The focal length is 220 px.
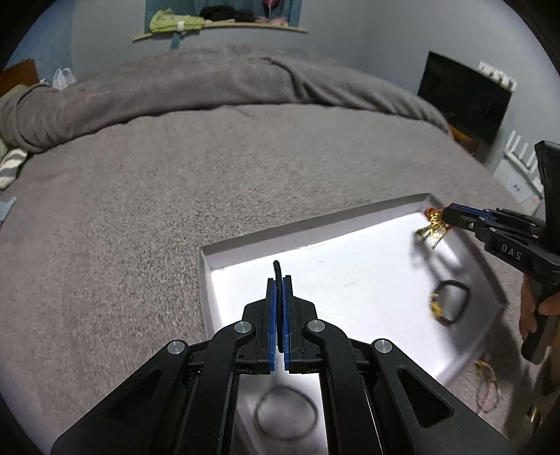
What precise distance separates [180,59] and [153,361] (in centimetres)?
98.1

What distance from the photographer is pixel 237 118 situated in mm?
424

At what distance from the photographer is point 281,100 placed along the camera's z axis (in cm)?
50.2

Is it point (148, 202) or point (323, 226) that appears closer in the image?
point (323, 226)

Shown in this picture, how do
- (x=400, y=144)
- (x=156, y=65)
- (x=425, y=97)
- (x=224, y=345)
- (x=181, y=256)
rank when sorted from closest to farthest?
(x=224, y=345)
(x=181, y=256)
(x=400, y=144)
(x=156, y=65)
(x=425, y=97)

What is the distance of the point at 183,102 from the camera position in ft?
1.422

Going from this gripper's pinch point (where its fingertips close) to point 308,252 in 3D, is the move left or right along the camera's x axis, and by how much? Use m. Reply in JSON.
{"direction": "right", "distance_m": 0.029}

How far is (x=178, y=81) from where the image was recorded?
0.414 m

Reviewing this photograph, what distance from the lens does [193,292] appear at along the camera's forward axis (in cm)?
17.5

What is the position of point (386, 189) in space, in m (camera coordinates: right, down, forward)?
(0.165, -0.065, 0.302)

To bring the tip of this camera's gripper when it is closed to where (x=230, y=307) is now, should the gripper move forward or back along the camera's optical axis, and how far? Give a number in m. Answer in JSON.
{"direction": "forward", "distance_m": 0.041}

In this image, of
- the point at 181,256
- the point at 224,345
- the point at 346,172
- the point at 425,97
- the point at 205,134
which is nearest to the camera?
the point at 224,345

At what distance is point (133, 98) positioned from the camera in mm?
387

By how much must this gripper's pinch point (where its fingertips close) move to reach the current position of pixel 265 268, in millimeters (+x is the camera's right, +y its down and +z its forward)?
(-14, 0, 69)

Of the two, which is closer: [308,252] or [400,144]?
[308,252]

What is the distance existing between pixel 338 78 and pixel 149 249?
66.8 cm

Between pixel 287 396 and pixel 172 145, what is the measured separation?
0.399 meters

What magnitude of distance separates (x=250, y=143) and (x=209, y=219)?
0.186 metres

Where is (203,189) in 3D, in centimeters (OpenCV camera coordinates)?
(-9.9, -5.4, 26.4)

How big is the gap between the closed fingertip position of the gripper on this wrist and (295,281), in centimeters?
6.3

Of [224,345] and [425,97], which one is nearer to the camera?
[224,345]

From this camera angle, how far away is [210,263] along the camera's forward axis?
186 millimetres

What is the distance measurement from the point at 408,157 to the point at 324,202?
290 millimetres

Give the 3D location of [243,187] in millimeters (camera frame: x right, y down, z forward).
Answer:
(-47, -57, 272)

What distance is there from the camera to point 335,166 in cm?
32.6

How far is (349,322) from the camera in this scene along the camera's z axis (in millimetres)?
168

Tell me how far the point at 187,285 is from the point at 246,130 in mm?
322
